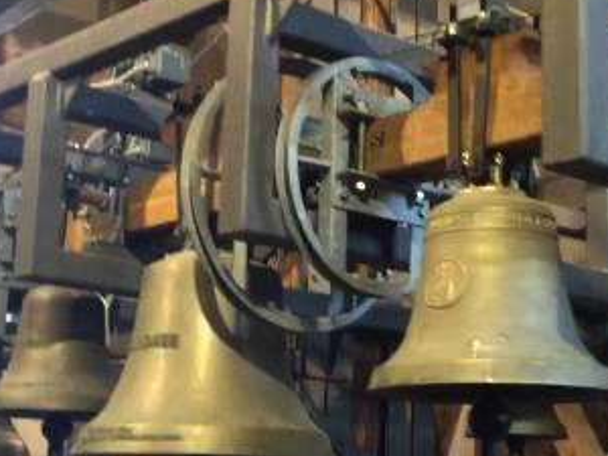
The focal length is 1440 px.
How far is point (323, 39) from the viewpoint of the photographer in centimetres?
196

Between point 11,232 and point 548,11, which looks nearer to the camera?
point 548,11

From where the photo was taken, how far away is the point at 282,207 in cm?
171

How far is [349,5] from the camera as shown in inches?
108

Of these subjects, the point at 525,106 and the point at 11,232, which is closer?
the point at 525,106

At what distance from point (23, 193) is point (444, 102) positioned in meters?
0.67

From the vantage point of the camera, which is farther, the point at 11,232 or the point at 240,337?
the point at 11,232

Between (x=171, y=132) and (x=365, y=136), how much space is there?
4.14 m

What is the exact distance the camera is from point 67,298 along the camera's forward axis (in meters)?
2.55

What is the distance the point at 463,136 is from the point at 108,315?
46.4 inches

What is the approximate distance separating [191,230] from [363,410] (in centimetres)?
100

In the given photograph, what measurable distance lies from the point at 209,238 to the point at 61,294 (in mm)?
776

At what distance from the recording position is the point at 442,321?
5.62ft

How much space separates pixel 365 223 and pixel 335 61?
0.78ft

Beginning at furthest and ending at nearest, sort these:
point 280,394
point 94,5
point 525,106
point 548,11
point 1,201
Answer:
point 94,5 → point 1,201 → point 280,394 → point 525,106 → point 548,11

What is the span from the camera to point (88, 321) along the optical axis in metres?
2.56

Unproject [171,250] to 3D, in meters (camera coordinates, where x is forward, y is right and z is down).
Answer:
(2.33, -0.21, 0.04)

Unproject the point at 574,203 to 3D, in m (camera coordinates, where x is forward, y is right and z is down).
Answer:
(4.53, 0.85, -0.08)

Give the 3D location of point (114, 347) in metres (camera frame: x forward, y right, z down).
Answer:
(2.81, -0.37, 0.23)

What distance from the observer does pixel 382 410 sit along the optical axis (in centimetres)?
274

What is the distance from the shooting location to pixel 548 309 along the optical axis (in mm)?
1723

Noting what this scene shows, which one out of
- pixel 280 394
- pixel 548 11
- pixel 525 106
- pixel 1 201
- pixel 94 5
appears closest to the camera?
pixel 548 11

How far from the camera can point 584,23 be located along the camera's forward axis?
1.35m
